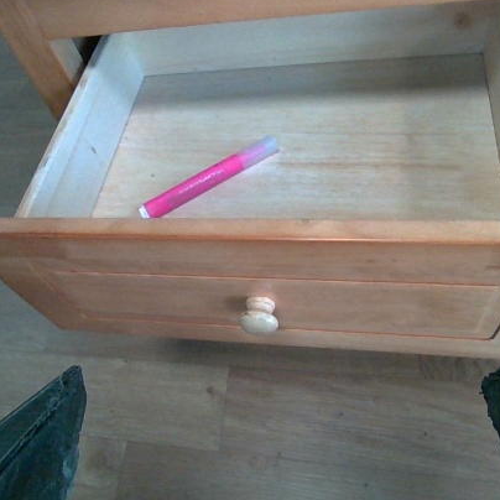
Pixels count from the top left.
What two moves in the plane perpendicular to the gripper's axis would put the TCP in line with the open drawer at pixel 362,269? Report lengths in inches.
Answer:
Right: 2.3 in; down: 2.5 in.
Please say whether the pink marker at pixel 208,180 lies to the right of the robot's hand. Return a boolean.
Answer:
False
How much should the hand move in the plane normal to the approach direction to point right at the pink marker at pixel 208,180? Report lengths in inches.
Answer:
Left: 1.3 in; down: 2.9 in.
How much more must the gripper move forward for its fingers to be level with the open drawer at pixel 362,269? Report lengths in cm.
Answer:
15.6 cm.
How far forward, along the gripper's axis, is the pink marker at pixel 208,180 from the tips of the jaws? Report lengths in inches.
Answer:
12.7 in.
